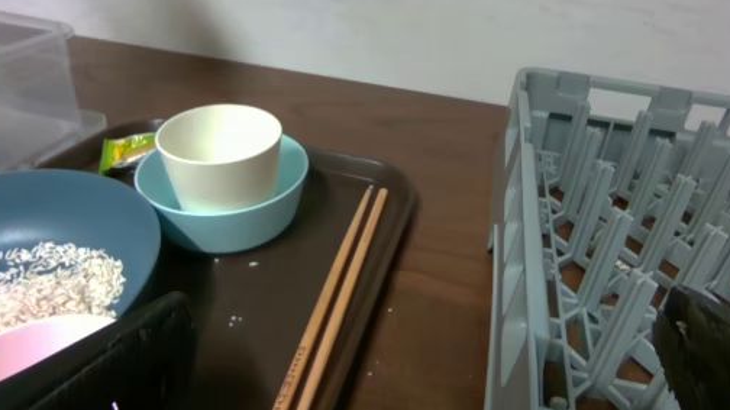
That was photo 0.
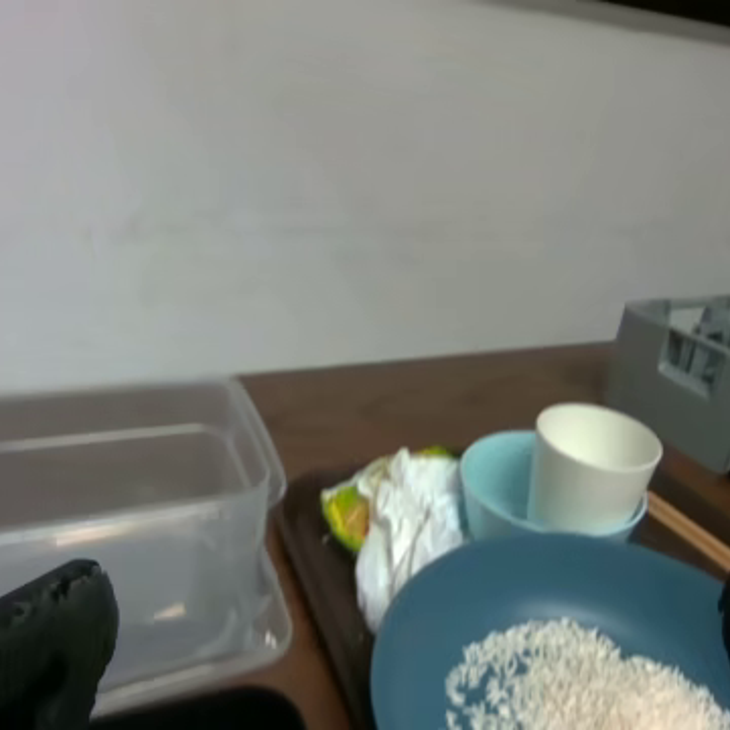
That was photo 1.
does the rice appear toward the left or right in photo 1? right
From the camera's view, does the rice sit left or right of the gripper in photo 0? left
